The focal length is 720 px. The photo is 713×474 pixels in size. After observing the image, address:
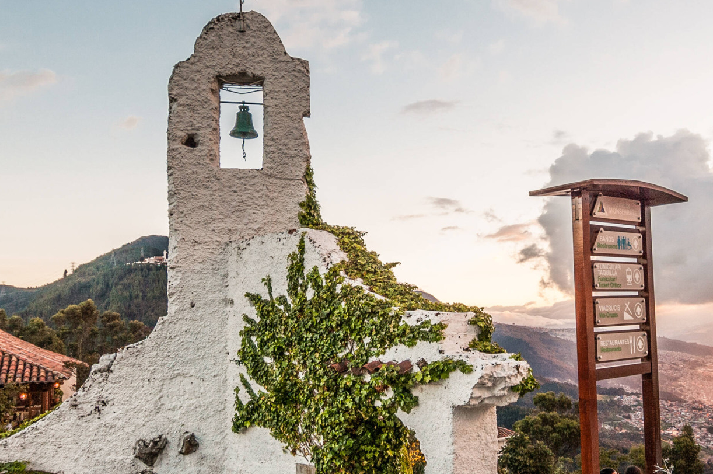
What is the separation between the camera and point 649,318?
4.73 metres

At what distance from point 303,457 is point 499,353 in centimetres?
243

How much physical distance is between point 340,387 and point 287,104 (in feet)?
12.7

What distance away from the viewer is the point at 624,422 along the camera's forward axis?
845 cm

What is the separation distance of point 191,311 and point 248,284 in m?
0.82

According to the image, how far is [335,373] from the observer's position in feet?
24.6

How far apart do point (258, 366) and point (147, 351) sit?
149cm

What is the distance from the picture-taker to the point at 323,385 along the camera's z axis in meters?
7.55

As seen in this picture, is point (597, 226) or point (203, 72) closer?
point (597, 226)

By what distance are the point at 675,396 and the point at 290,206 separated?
8001 mm

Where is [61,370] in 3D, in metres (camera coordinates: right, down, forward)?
(-8.29, 3.89, 21.66)

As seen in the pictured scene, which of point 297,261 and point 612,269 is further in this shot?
point 297,261

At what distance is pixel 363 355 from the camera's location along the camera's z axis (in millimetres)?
7292

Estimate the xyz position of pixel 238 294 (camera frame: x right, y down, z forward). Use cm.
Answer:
(-139, 72, 900)

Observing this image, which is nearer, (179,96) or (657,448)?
(657,448)

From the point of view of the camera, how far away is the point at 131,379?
8989mm

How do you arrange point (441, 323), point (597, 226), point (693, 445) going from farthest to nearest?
point (693, 445)
point (441, 323)
point (597, 226)

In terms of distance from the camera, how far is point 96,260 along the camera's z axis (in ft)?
223

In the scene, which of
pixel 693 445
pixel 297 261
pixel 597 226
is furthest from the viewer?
pixel 693 445

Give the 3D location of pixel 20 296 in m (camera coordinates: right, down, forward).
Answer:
(-31.30, 5.90, 72.84)

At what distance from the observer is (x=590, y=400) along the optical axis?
14.0 feet

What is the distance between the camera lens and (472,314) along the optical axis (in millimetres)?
7030

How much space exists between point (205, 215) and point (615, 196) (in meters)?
5.81
